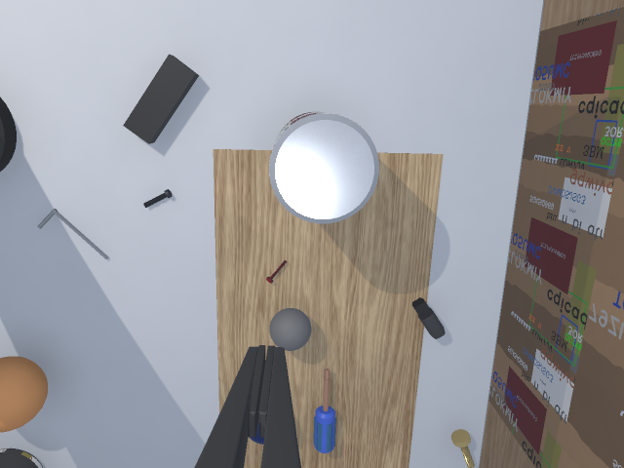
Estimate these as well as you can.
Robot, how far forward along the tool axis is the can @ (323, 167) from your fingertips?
roughly 6.5 in
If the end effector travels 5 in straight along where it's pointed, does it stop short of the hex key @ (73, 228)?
yes
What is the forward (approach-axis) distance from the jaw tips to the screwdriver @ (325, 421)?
roughly 9.8 in
